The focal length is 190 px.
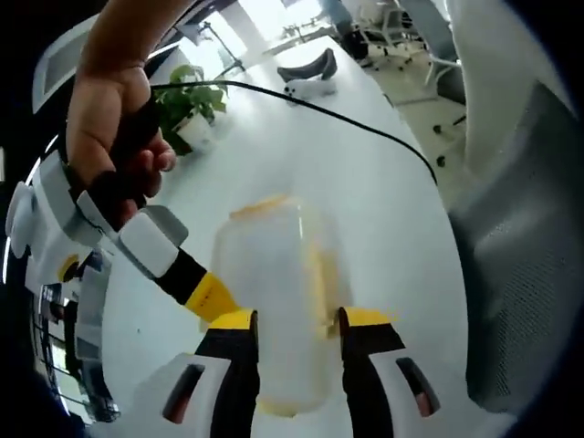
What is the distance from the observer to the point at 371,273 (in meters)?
0.175

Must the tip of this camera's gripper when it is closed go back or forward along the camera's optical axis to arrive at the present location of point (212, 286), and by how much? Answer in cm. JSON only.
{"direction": "back", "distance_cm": 2.8}

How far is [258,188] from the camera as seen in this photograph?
1.019ft

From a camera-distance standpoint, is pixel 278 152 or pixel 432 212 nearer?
pixel 432 212

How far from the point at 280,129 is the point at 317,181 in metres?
0.195

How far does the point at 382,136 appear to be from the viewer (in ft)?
0.829

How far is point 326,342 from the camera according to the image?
0.520ft

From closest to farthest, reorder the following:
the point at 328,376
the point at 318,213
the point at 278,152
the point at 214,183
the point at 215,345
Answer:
1. the point at 215,345
2. the point at 328,376
3. the point at 318,213
4. the point at 278,152
5. the point at 214,183

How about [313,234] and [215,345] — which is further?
[313,234]

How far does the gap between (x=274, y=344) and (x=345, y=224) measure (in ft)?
0.512

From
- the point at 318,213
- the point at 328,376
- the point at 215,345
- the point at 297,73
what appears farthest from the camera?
the point at 297,73

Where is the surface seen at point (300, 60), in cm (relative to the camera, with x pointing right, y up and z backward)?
(1.7, 75.7, -69.2)

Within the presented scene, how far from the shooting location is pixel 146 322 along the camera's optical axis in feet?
0.938

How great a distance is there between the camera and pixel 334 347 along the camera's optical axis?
0.153 meters

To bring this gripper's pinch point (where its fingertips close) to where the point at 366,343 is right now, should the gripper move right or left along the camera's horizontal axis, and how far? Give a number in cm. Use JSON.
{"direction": "right", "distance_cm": 3.2}

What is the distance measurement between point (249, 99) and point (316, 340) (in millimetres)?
772

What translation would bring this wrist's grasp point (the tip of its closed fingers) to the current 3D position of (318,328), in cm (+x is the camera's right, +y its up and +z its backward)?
(2.3, -5.6, -4.5)

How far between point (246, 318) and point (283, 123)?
0.400 meters

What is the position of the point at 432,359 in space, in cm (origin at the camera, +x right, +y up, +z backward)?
(12.1, -12.4, -10.6)

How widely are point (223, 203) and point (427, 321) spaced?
1.152 feet

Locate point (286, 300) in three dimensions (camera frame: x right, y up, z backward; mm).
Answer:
(-11, -88, -198)

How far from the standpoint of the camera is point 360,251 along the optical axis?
0.627ft

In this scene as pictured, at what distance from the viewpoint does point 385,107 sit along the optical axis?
28.5 centimetres

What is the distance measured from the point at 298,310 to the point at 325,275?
0.047m

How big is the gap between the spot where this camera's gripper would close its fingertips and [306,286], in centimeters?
7.7

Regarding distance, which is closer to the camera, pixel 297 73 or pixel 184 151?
pixel 297 73

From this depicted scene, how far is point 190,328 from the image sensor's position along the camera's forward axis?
0.232m
